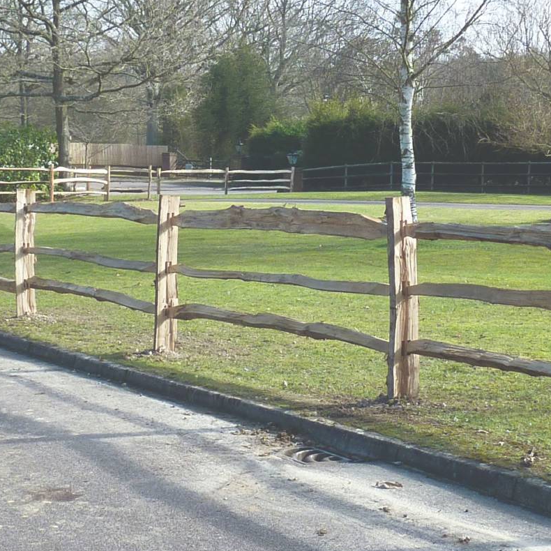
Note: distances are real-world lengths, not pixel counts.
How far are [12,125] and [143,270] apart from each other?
3133cm

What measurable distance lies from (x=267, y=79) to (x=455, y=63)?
30.1 metres

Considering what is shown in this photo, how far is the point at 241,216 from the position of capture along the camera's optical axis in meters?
8.39

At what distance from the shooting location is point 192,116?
59886 mm

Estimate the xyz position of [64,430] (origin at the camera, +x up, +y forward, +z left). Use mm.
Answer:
(-1094, 6630, 1488)

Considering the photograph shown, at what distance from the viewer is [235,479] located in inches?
217

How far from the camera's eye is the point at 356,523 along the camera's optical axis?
4.76 meters

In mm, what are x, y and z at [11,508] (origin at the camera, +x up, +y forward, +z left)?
(-1236, 4997, 1403)

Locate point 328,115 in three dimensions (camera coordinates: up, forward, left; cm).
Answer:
(771, 4533, -254)

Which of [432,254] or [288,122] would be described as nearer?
[432,254]

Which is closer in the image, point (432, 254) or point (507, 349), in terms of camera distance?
point (507, 349)

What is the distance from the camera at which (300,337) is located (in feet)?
32.5

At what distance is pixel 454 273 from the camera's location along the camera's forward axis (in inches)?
612

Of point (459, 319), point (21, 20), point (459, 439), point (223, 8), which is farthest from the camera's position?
point (223, 8)

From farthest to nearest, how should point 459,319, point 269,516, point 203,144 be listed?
point 203,144, point 459,319, point 269,516

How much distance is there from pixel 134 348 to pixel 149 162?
52553 millimetres

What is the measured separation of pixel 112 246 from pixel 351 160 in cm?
2625

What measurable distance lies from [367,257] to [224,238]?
4.61 metres

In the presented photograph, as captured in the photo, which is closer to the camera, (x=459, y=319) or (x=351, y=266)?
(x=459, y=319)

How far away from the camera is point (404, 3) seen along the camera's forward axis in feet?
62.3

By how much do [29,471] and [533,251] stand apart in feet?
47.6

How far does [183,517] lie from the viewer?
16.0 ft

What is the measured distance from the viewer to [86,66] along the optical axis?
3391cm
